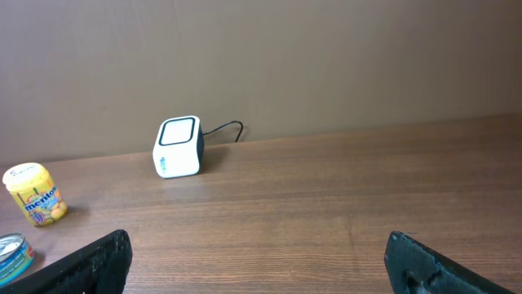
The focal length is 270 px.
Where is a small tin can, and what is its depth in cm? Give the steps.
Position in the image: (17, 253)
Edge pixels: (17, 233), (17, 276)
Size in the image = 276 − 233 = 43 px
Real size ≈ 5.8 cm
Depth = focal length × real size ÷ size in the image = 270 × 5.8 ÷ 43 = 36.4 cm
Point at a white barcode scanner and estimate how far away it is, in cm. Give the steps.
Position in the image: (180, 144)
Edge pixels: (153, 150), (203, 143)
Size in the image = √((203 − 153)² + (150 − 143)²) = 50 px
Real size ≈ 9.8 cm
Depth = focal length × real size ÷ size in the image = 270 × 9.8 ÷ 50 = 52.9 cm
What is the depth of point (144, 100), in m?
0.639
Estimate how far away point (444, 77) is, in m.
0.554
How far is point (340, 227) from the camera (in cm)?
34.7
